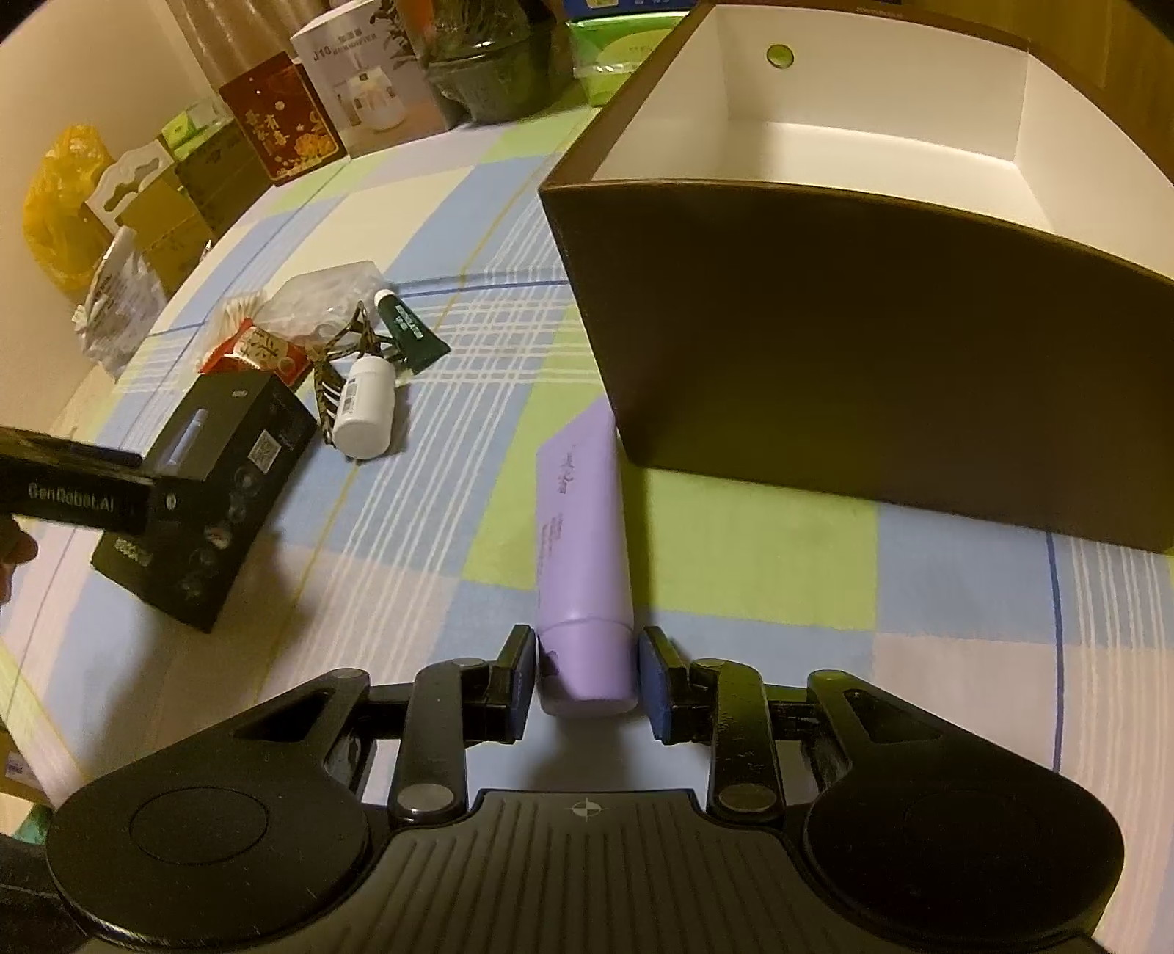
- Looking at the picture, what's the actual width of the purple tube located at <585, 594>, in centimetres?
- 2.5cm
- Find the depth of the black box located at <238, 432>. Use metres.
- 0.215m
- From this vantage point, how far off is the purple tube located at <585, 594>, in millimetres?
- 138mm
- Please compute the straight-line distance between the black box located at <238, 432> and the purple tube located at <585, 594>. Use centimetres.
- 18.5cm
